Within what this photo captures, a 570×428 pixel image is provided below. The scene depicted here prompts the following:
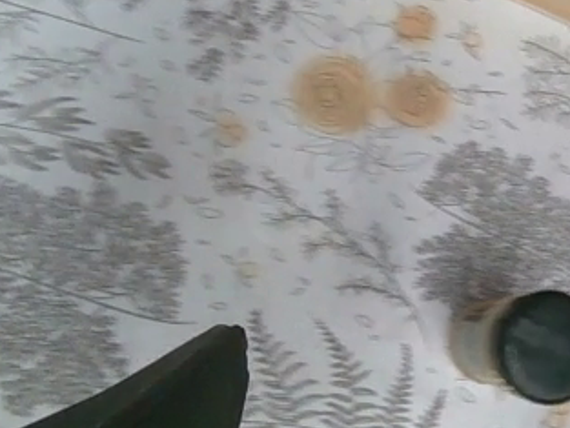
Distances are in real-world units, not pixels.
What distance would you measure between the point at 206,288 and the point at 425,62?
0.496ft

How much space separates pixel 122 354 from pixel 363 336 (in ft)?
0.354

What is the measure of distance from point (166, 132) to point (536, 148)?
0.178 m

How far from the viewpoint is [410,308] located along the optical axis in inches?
14.50

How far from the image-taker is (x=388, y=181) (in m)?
0.377

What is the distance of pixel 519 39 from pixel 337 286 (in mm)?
155

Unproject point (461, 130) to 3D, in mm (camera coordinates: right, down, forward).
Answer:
(88, -41, 380)

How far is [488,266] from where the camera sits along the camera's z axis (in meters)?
0.370

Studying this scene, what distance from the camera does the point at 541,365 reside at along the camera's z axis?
26.1 cm

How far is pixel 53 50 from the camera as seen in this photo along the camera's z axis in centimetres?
39.0

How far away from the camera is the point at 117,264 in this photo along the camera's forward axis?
1.232 ft

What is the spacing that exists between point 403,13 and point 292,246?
128 millimetres

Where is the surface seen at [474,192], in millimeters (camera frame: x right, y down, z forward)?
(93, -11, 375)

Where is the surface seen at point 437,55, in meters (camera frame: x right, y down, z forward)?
(0.077, -0.079, 0.386)

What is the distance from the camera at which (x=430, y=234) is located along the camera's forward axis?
0.373 meters

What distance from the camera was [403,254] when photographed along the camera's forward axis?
0.372 metres

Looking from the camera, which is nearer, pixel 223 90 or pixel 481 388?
pixel 481 388

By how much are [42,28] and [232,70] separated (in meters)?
0.087

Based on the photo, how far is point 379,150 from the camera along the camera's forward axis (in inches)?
14.94

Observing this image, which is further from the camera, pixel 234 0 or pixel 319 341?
pixel 234 0

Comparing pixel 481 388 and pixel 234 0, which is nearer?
pixel 481 388
